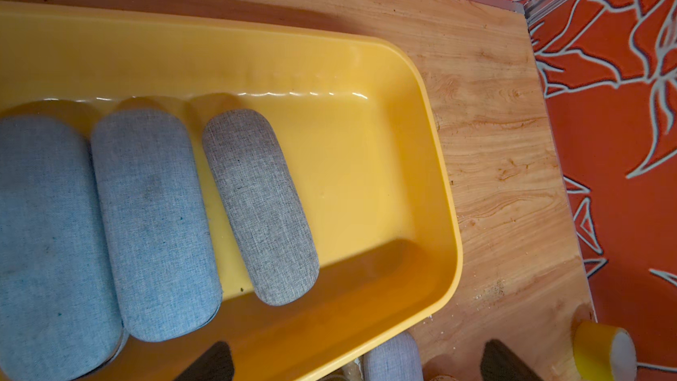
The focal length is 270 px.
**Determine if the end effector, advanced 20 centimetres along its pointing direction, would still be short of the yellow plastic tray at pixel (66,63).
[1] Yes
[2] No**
[2] No

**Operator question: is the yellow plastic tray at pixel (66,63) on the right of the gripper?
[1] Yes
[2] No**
[2] No

